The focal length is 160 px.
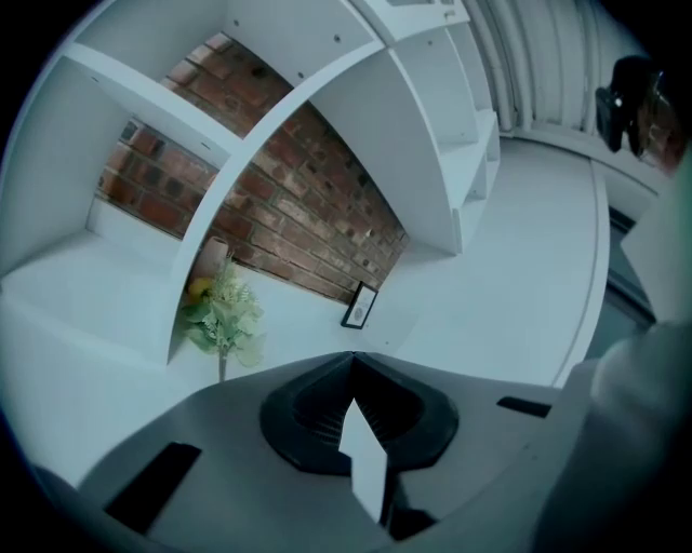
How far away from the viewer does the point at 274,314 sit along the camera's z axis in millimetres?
419

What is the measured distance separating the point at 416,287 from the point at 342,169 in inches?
20.97

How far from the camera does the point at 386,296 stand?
2.393ft

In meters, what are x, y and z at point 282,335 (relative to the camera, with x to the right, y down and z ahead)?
(-0.198, 0.183, 0.454)

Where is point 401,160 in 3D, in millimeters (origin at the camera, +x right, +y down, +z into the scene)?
(123, -267, 327)

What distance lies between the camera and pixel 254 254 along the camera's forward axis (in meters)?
0.411

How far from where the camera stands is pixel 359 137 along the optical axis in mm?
325

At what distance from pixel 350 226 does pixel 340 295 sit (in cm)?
29.7

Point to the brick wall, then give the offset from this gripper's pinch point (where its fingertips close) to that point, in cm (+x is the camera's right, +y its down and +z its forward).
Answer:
[303, 204], offset (-13.9, -25.4, 32.8)

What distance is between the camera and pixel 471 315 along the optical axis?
0.498 m

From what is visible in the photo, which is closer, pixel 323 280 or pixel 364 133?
pixel 364 133

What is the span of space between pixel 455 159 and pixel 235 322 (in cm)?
70.8

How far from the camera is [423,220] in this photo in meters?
0.530

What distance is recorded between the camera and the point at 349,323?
0.660 m

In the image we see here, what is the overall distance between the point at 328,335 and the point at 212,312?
47.9cm

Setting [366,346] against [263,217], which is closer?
[263,217]

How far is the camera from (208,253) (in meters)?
0.241

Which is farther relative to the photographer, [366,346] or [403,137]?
[366,346]
